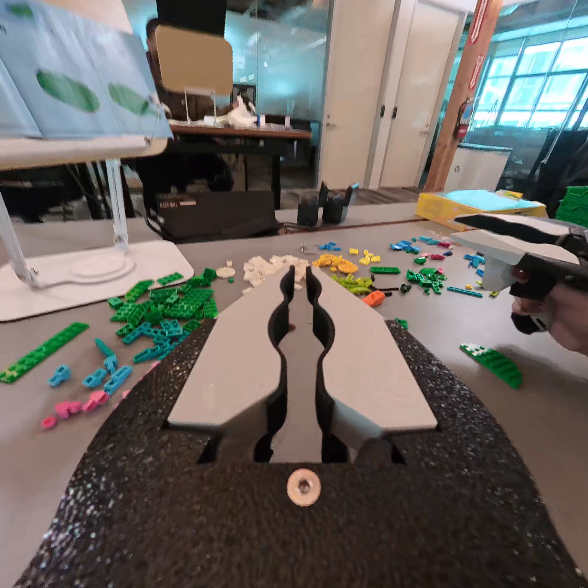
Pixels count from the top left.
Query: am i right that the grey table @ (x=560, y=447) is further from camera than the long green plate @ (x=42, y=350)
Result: No.
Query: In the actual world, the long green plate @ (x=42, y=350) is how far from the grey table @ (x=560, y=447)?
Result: 456 mm.
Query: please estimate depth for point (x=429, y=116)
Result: 4611 mm.
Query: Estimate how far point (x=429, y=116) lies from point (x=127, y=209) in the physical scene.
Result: 4986 mm.
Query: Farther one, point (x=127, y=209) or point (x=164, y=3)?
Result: Point (x=127, y=209).
